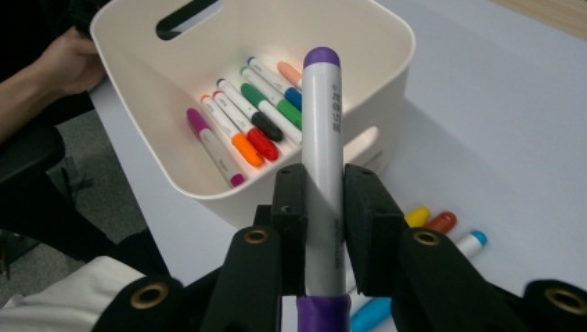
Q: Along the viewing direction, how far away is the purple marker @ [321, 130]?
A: 9.8 cm
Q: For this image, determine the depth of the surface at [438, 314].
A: 4.7 cm
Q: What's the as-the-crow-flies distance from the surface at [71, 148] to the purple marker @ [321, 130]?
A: 170.1 cm
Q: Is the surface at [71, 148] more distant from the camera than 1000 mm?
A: yes
